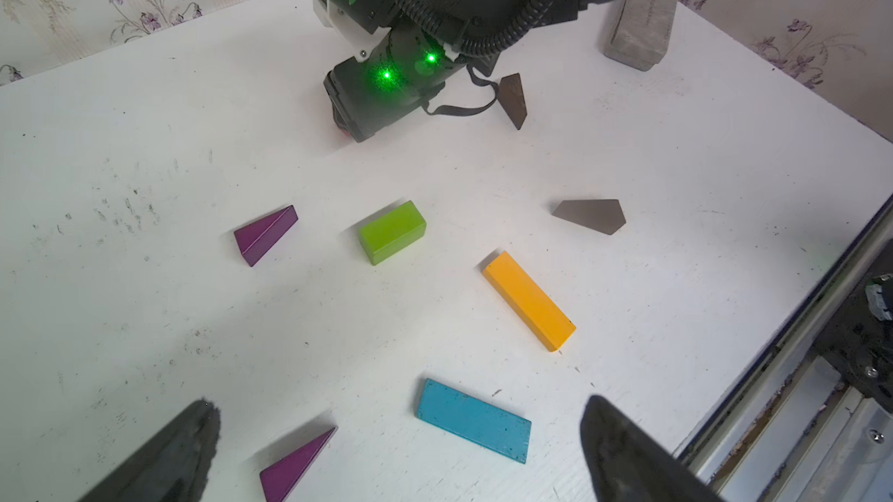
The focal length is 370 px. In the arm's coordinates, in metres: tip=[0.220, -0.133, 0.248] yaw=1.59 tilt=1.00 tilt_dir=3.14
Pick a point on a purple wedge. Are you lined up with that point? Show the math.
Purple wedge: pixel (295, 464)
Where the gripper would land if lowered vertically: (390, 432)
Offset right in the image ≈ -0.069 m
Offset up in the image ≈ -0.019 m
Image right, in the arm's axes = (cos(yaw), sin(yaw)) = (cos(1.59), sin(1.59)) = (-0.019, 1.000)
Image up, in the arm's axes = (-sin(yaw), cos(yaw)) = (-1.000, -0.019)
Move = offset right × image right + offset up × image up = -0.069 × (-0.019, 1.000) + (-0.019) × (-1.000, -0.019) = (0.020, -0.069) m
Target = tip + move = (0.220, -0.133) + (0.020, -0.069) = (0.240, -0.202) m
Distance to move = √(0.020² + (-0.069)²) = 0.072 m
Lined up (within 0.02 m)? 0.072 ≥ 0.02, so no
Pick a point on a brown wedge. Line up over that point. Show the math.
Brown wedge: pixel (513, 103)
Where the gripper would land if lowered vertically: (390, 432)
Offset right in the image ≈ 0.147 m
Offset up in the image ≈ 0.329 m
Image right, in the arm's axes = (cos(yaw), sin(yaw)) = (cos(1.59), sin(1.59)) = (-0.019, 1.000)
Image up, in the arm's axes = (-sin(yaw), cos(yaw)) = (-1.000, -0.019)
Move = offset right × image right + offset up × image up = 0.147 × (-0.019, 1.000) + 0.329 × (-1.000, -0.019) = (-0.332, 0.141) m
Target = tip + move = (0.220, -0.133) + (-0.332, 0.141) = (-0.112, 0.008) m
Distance to move = √((-0.332)² + 0.141²) = 0.361 m
Lined up already (within 0.02 m)? 0.361 ≥ 0.02, so no
